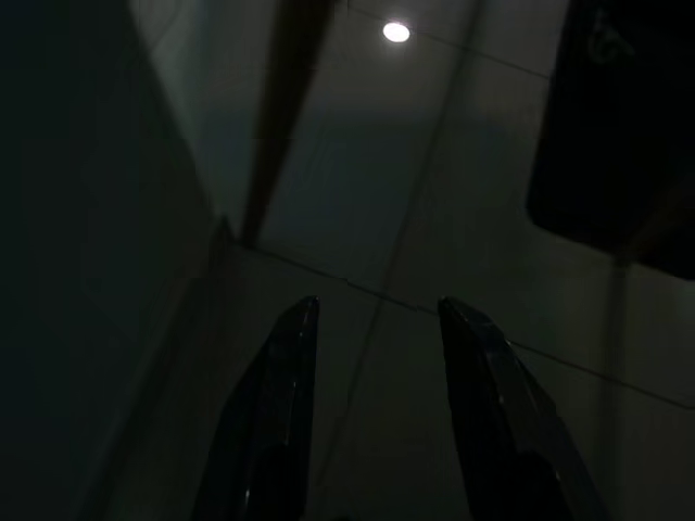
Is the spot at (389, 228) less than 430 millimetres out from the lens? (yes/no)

No.

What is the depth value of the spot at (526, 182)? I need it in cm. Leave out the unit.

88.8

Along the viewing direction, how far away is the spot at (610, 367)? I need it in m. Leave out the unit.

0.771

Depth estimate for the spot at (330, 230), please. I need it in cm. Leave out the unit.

82.2

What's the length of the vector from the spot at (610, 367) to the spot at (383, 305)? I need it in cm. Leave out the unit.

42.0

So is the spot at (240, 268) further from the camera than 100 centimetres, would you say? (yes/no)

No.

